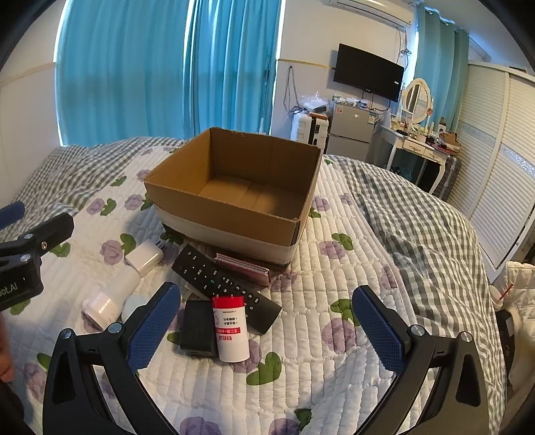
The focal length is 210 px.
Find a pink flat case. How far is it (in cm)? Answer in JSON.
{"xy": [243, 264], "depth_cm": 23.9}
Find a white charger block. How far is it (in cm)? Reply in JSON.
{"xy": [144, 257], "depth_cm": 26.3}
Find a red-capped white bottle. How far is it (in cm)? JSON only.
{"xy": [231, 329], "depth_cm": 18.8}
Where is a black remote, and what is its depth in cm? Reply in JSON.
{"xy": [224, 284], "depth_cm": 24.2}
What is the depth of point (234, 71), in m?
1.651
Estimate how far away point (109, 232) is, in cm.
27.1
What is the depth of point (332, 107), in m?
1.477
